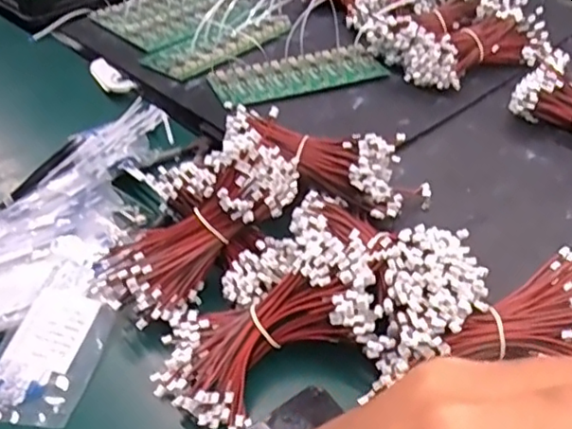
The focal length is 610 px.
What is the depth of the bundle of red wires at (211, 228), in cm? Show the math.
Edge pixels: (307, 138), (136, 312)
Real size ~ 19.8 cm
Size in the image = sqrt((307 - 136)**2 + (312 - 138)**2) = 244 px
Depth = focal length * real size / size in the image = 610 * 19.8 / 244 = 49.5 cm
